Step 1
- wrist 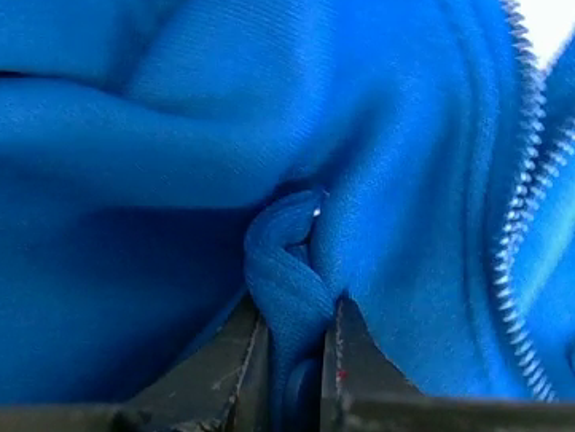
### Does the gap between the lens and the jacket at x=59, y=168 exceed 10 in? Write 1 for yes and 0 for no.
0

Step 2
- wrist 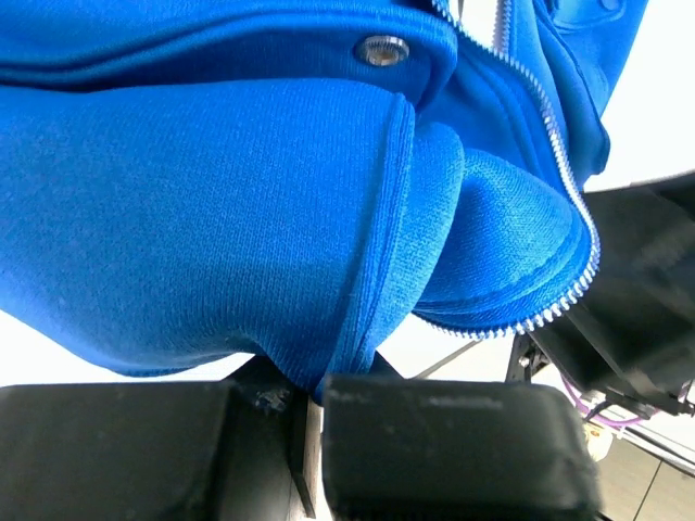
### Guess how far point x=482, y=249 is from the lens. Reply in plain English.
The distance from the camera to point x=482, y=249 comes out to 4.1 in.

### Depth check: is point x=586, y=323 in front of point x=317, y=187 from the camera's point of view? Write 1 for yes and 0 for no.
0

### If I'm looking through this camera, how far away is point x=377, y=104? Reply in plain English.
In camera coordinates, point x=377, y=104 has a depth of 3.6 in.

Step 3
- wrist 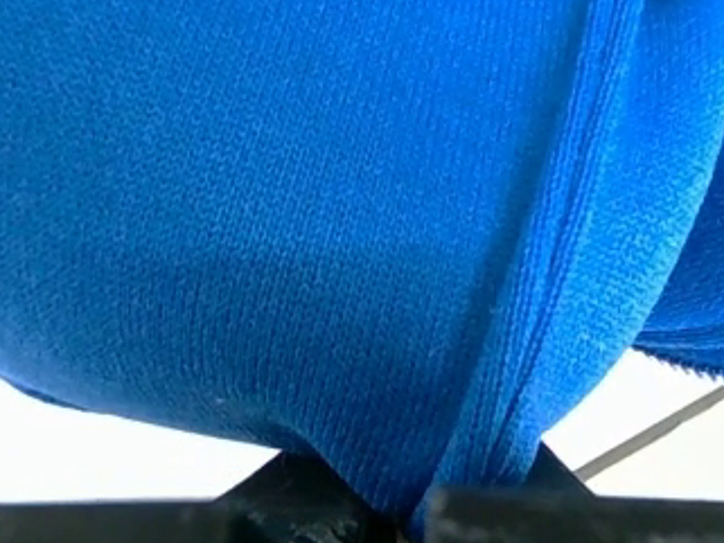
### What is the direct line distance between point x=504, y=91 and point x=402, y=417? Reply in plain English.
A string stretched from point x=504, y=91 to point x=402, y=417 would measure 1.3 in.

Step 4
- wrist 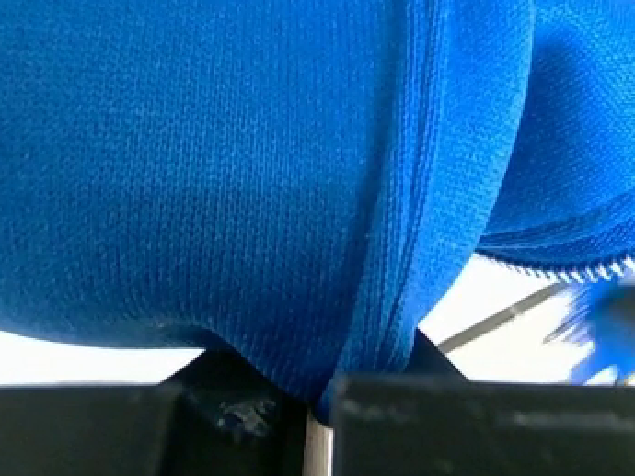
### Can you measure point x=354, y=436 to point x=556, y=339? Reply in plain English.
Straight-line distance, point x=354, y=436 to point x=556, y=339: 15.9 in.

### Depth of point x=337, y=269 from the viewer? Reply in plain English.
The distance from the camera to point x=337, y=269 comes out to 3.3 in.

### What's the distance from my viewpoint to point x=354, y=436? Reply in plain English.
In this image, the depth of point x=354, y=436 is roughly 1.3 in.

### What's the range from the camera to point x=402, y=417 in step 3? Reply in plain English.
From where the picture was taken, point x=402, y=417 in step 3 is about 3.3 in away.

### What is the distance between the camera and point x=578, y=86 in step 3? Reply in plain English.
Looking through the camera, point x=578, y=86 in step 3 is about 3.2 in away.

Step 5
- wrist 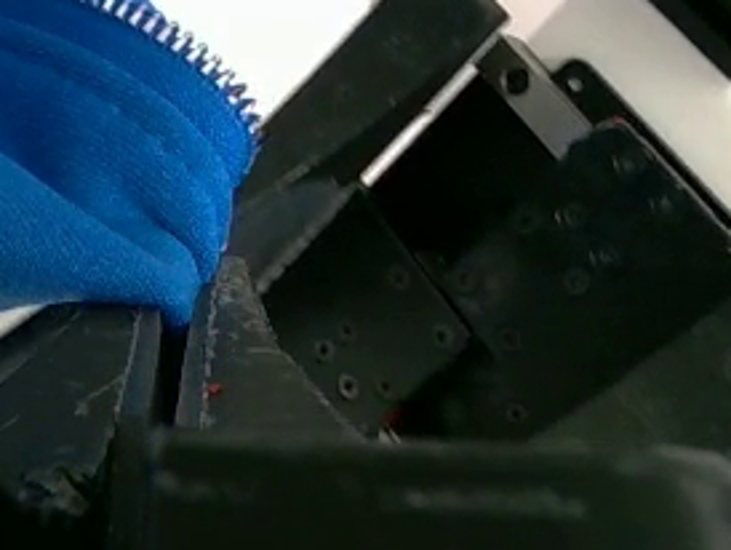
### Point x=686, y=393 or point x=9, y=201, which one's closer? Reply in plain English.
In the comparison between point x=9, y=201 and point x=686, y=393, the closer to the camera is point x=9, y=201.

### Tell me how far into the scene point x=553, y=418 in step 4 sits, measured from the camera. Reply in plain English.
Measured from the camera, point x=553, y=418 in step 4 is 1.3 in away.

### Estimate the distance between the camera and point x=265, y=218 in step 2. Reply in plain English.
In camera coordinates, point x=265, y=218 in step 2 has a depth of 3.3 in.

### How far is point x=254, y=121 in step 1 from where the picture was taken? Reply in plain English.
From where the picture was taken, point x=254, y=121 in step 1 is about 4.7 in away.

